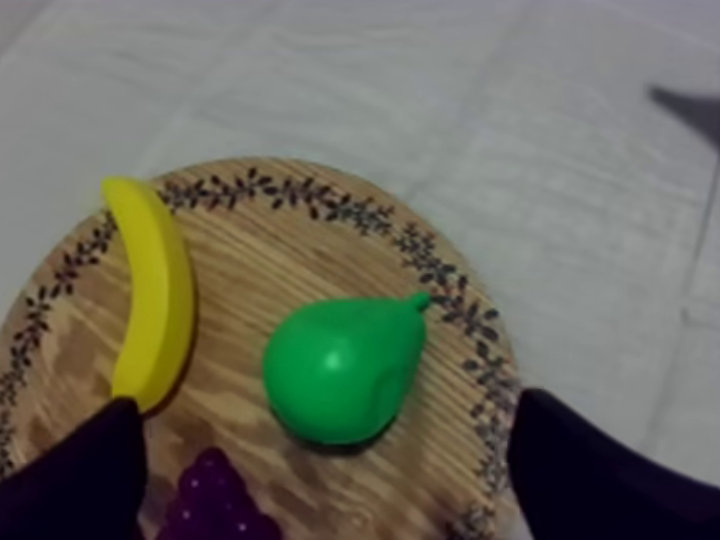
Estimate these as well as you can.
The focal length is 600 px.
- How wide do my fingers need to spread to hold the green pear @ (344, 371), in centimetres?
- About 7.5 centimetres across.
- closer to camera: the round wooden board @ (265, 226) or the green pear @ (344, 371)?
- Going with the green pear.
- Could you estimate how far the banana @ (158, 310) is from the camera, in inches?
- Somewhere near 12.3 inches.
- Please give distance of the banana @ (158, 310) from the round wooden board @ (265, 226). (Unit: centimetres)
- Straight line: 8.7 centimetres.
